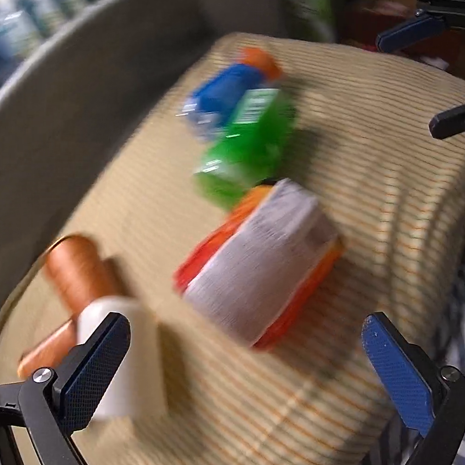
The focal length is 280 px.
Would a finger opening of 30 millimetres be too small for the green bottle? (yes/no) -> Yes.
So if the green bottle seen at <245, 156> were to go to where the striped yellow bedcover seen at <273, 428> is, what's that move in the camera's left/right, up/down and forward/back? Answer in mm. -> 22 millimetres to the right, then 212 millimetres down, then 45 millimetres back.
